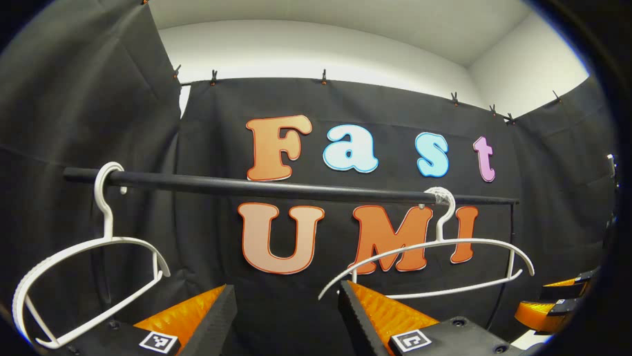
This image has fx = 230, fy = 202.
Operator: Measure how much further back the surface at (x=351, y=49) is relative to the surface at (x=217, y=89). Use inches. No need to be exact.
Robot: 16 inches
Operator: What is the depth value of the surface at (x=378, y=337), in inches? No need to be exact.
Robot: 3 inches
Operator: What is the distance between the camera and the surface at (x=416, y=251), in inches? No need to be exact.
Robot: 30 inches
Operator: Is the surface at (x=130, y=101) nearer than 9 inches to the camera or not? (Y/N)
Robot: N
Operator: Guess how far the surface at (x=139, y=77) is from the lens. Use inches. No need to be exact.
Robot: 19 inches
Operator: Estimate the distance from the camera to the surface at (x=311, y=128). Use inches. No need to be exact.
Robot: 36 inches
